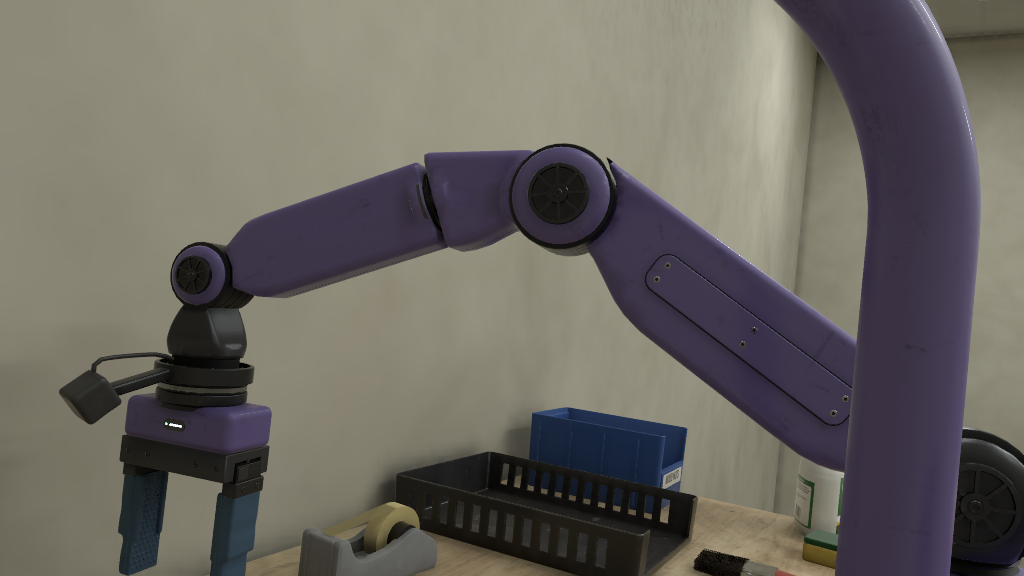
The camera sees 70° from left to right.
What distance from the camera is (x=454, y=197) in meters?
0.496

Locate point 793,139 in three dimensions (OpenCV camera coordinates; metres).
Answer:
(1.447, -0.764, 3.791)

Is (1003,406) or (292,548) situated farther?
(1003,406)

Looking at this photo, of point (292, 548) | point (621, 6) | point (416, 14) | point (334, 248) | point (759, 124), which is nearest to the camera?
point (334, 248)

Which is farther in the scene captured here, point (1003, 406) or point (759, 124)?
point (1003, 406)

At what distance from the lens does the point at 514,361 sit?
1302 millimetres

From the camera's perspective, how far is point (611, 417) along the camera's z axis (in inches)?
53.42

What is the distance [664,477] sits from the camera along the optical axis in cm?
118.3

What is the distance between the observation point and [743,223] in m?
2.888

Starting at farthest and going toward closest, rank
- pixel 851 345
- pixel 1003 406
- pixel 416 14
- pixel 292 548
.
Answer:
pixel 1003 406 → pixel 416 14 → pixel 292 548 → pixel 851 345

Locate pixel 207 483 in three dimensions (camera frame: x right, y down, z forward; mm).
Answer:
(-307, 197, 743)

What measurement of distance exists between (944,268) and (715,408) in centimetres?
261.2

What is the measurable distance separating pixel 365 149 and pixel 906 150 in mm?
761

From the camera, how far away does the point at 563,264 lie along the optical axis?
4.754 feet

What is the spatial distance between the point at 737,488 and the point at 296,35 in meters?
2.943

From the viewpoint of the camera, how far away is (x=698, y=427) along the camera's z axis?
2.515m

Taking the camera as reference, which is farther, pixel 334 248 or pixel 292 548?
pixel 292 548

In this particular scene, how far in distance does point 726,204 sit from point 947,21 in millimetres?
2164

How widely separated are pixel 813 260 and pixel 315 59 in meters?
3.908

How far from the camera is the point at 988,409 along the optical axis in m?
3.766

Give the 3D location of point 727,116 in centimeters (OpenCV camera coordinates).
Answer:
(73.7, -58.6, 252.1)

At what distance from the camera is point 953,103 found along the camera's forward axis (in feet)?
0.727

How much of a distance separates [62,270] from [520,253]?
788 mm
